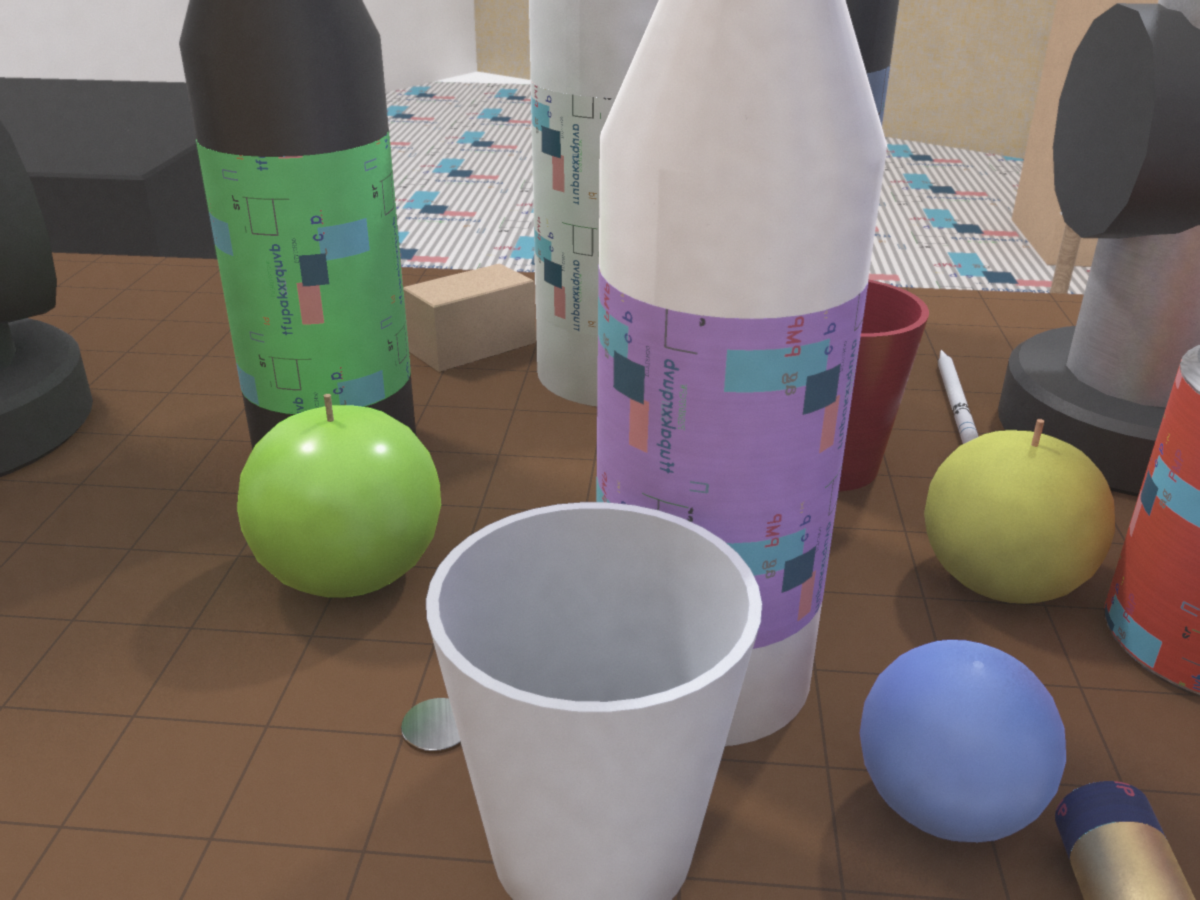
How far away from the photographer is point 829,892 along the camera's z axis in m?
0.297

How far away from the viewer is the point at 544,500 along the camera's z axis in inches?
18.55

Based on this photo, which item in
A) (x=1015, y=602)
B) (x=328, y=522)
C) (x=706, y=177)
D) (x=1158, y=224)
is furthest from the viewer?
(x=1158, y=224)

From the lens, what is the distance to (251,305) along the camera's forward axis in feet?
1.423

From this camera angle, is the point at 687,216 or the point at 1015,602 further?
the point at 1015,602

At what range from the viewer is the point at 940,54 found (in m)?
3.727

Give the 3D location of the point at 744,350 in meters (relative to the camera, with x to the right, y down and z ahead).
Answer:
(0.037, -0.026, 0.274)

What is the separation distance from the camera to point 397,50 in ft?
14.908

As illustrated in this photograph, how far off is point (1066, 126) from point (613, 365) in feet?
0.999

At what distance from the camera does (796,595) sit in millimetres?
324

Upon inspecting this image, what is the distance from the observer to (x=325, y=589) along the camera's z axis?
387mm

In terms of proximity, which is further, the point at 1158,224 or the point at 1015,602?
the point at 1158,224

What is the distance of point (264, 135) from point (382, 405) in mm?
125

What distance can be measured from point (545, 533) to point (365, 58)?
215mm

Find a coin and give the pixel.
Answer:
[431, 727]

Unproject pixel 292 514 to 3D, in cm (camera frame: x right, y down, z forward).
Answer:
(-10.7, 2.3, 37.0)

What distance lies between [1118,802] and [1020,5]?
149.46 inches

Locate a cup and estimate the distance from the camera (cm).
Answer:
[593,641], 31.4 cm

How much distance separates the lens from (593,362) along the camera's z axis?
1.761ft
